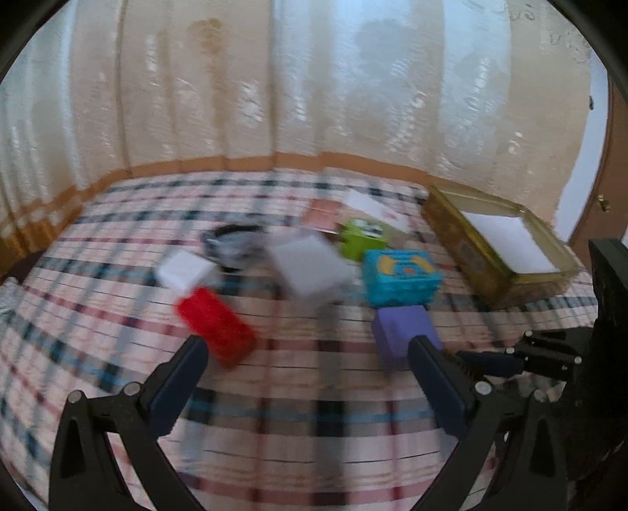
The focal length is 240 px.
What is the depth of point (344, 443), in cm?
11.6
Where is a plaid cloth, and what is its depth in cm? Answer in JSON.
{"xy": [308, 425], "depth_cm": 12.4}
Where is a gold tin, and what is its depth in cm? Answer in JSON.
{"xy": [498, 286], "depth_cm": 18.4}
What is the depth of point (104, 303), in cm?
16.9
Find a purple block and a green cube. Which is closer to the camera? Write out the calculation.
Purple block: pixel (395, 325), depth ≈ 14.5 cm
Green cube: pixel (360, 235), depth ≈ 21.9 cm
Comparison: 14.5 < 21.9
Closer: purple block
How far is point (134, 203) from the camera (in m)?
0.30
